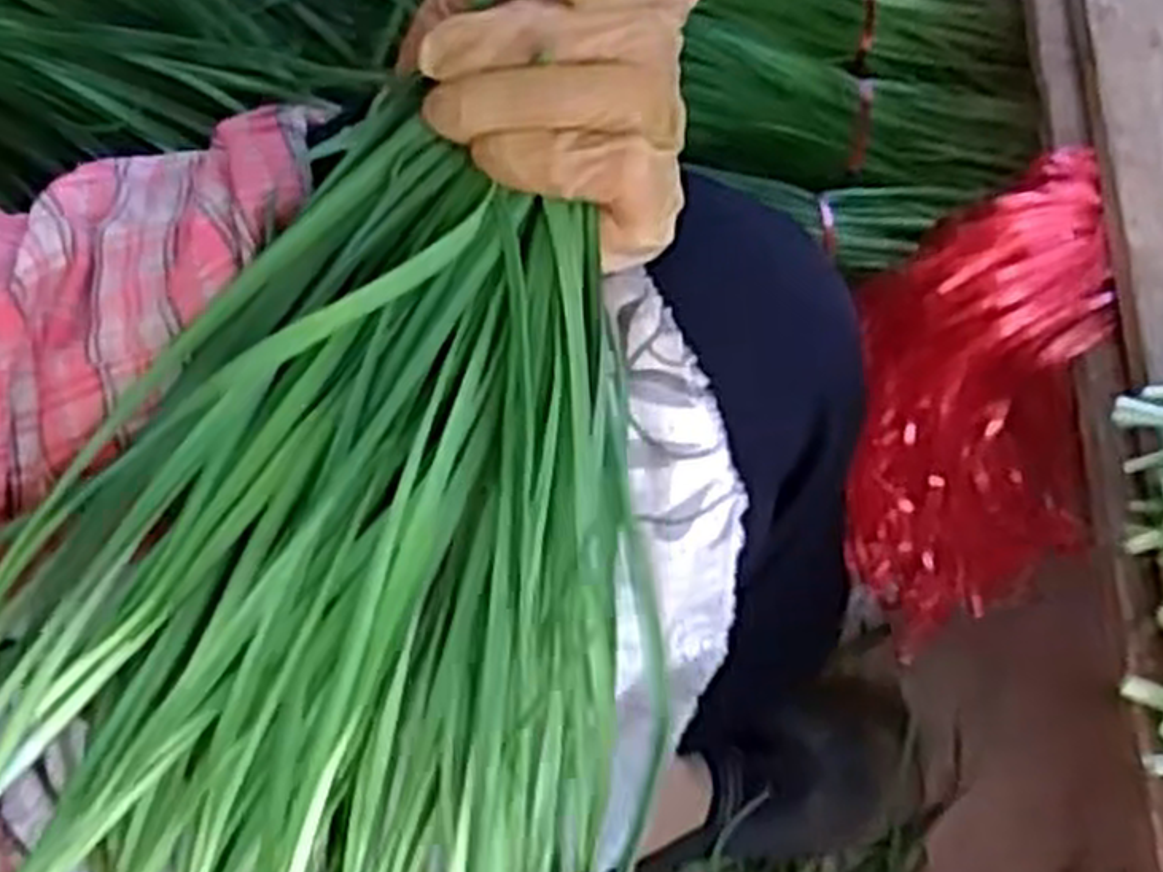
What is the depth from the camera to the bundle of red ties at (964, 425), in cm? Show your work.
Edge pixels: (1086, 148), (909, 641)
Real size across the line of sight ≈ 21.7 cm
Size in the image = √((1086 − 909)² + (641 − 148)²) = 524 px
Focal length ≈ 1250 px
Depth = focal length × real size / size in the image = 1250 × 21.7 / 524 = 51.8 cm
